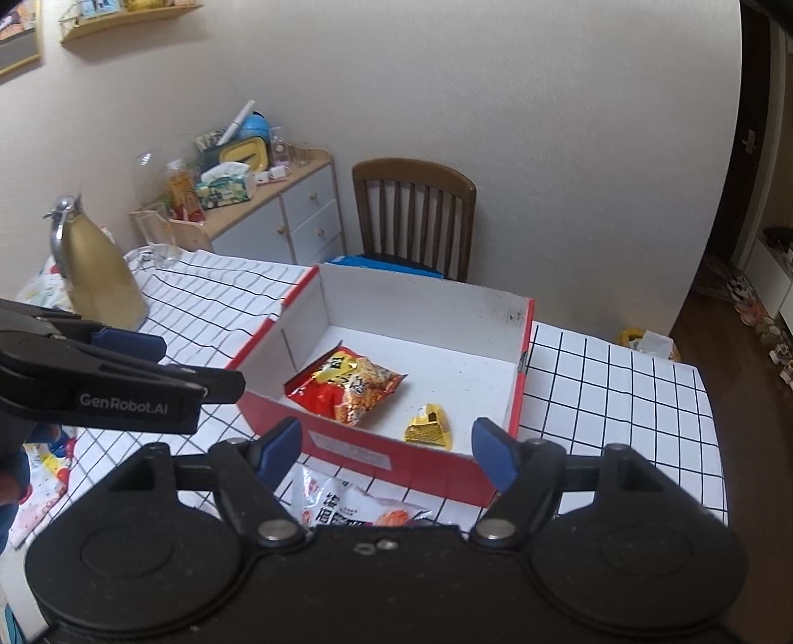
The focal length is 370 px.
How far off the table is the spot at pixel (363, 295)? It's 66 millimeters up.
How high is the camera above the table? It's 355 millimeters up.
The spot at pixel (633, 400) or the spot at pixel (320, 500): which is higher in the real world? It's the spot at pixel (320, 500).
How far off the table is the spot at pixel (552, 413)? Its height is 0 millimeters.
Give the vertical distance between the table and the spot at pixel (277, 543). It's 295 millimeters up.
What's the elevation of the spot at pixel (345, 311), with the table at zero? It's 34 millimeters up.
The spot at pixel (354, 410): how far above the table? It's 42 millimeters up.
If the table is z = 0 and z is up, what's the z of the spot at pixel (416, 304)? Its height is 66 millimeters.
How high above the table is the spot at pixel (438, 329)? Its height is 33 millimeters.
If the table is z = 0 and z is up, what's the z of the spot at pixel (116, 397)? Its height is 277 millimeters.
